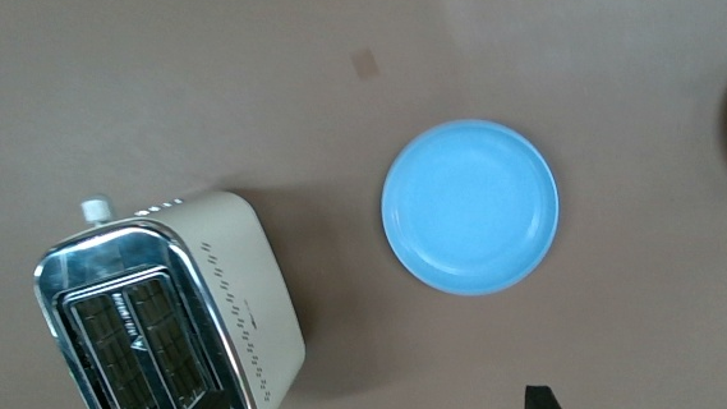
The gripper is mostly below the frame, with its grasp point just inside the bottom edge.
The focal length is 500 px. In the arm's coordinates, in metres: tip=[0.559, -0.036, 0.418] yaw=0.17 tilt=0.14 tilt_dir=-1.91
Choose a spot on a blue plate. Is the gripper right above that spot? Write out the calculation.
Blue plate: pixel (469, 206)
Where the gripper would land: (428, 189)
Error right in the image ≈ 0.046 m
Error up in the image ≈ -0.021 m
Image right, in the arm's axes = (cos(yaw), sin(yaw)) = (cos(0.17), sin(0.17)) = (0.986, 0.169)
Image up, in the arm's axes = (-sin(yaw), cos(yaw)) = (-0.169, 0.986)
Move = error right * image right + error up * image up = 0.046 * (0.986, 0.169) + (-0.021) * (-0.169, 0.986) = (0.049, -0.013) m
Goal = tip + move = (0.559, -0.036) + (0.049, -0.013) = (0.608, -0.049) m
Length of the move = sqrt(0.049^2 + (-0.013)^2) = 0.051 m
Lined up (within 0.02 m)? 0.051 >= 0.02, so no
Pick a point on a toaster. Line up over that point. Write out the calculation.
Toaster: pixel (166, 304)
Where the gripper would land: (428, 189)
Error right in the image ≈ -0.237 m
Error up in the image ≈ -0.078 m
Image right, in the arm's axes = (cos(yaw), sin(yaw)) = (cos(0.17), sin(0.17)) = (0.986, 0.169)
Image up, in the arm's axes = (-sin(yaw), cos(yaw)) = (-0.169, 0.986)
Move = error right * image right + error up * image up = -0.237 * (0.986, 0.169) + (-0.078) * (-0.169, 0.986) = (-0.220, -0.117) m
Goal = tip + move = (0.559, -0.036) + (-0.220, -0.117) = (0.339, -0.153) m
Length of the move = sqrt((-0.220)^2 + (-0.117)^2) = 0.249 m
Lined up to begin with (within 0.02 m)? 0.249 >= 0.02, so no
